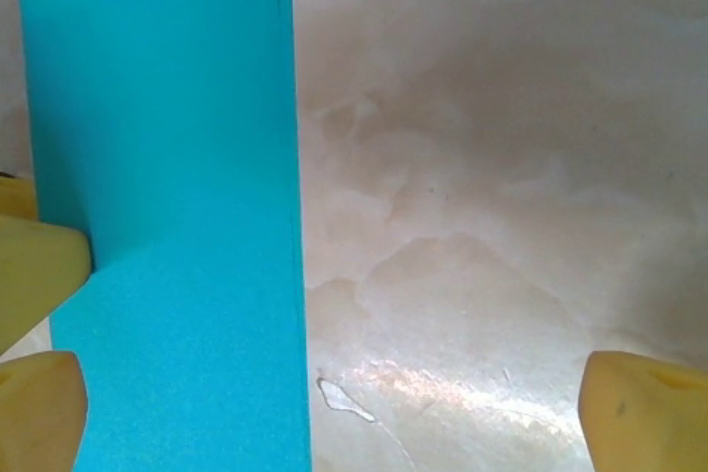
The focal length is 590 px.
How far is the small shiny fleck near (345, 398) from the end effector fingertips? Answer: 0.054 meters
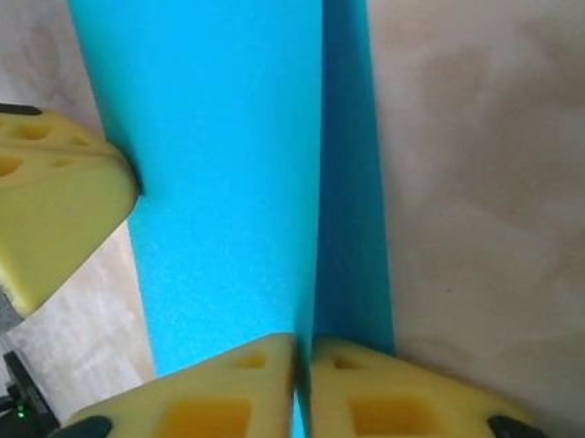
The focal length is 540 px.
How far is the paper near (217, 69) from the end effector fingertips? Answer: 0.053 meters
